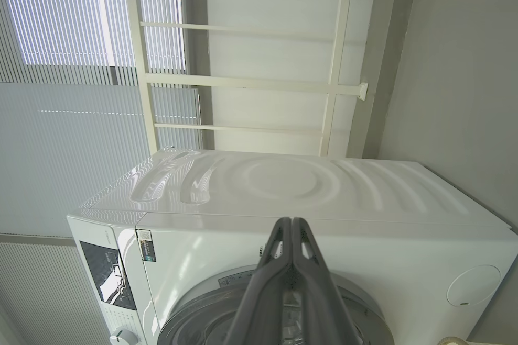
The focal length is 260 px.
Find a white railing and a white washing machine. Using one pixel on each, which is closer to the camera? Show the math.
White railing: at (329, 88), depth ≈ 108.2 cm
White washing machine: at (171, 231), depth ≈ 40.2 cm
Comparison: 40.2 < 108.2
Answer: white washing machine
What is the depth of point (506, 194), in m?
0.473
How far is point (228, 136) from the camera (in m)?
1.211
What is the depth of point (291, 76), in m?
1.120
